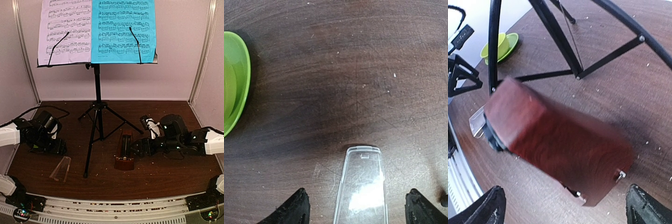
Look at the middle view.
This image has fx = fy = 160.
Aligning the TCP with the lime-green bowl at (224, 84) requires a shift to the left.
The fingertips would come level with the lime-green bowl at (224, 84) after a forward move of 5.1 centimetres.
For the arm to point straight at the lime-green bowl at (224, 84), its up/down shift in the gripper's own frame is 6.9 centimetres up.
